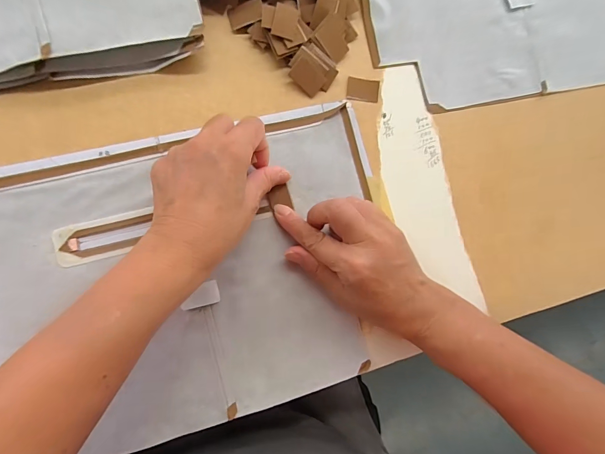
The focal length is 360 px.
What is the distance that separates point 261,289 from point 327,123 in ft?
0.547

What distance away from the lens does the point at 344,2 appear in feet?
1.161

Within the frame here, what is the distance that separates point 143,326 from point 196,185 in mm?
98

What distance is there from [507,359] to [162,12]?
0.400 m

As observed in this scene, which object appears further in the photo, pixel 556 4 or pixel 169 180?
pixel 556 4

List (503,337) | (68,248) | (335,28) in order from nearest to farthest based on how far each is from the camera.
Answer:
(68,248) → (503,337) → (335,28)

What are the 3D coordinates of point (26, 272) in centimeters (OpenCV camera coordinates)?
(-21.8, 3.6, 26.1)

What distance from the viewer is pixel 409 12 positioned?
37.8cm

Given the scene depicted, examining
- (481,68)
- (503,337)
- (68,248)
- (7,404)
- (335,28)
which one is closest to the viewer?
(7,404)

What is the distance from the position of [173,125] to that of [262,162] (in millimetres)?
87

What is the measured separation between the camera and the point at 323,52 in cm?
34.6

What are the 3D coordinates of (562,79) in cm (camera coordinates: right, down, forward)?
(26.8, -15.4, 41.9)

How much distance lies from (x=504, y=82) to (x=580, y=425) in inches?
12.39

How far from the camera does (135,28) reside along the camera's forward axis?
0.958 feet

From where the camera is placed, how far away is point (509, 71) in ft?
1.332

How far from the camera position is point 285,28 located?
0.330 meters

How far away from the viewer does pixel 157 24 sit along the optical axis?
297mm

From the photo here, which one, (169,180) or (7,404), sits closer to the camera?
(7,404)

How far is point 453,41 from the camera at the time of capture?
15.35 inches

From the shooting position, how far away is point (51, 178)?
0.276 meters

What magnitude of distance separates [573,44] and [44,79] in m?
0.522

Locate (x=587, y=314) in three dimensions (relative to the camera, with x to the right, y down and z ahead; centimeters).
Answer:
(99.6, 31.3, 141.4)

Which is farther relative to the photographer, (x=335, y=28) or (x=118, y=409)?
(x=335, y=28)
